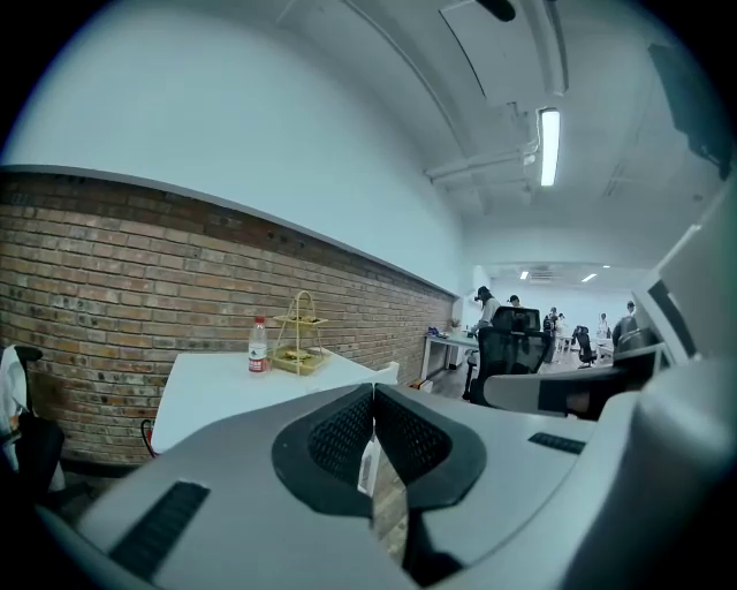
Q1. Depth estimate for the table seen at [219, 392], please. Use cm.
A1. 39.4cm

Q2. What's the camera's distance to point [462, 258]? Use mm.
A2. 3028mm

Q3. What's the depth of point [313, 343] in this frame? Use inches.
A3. 42.1in

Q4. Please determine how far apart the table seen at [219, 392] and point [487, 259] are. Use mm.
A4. 3611mm

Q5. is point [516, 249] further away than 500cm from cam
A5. no

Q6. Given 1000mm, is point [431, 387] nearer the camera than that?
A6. no

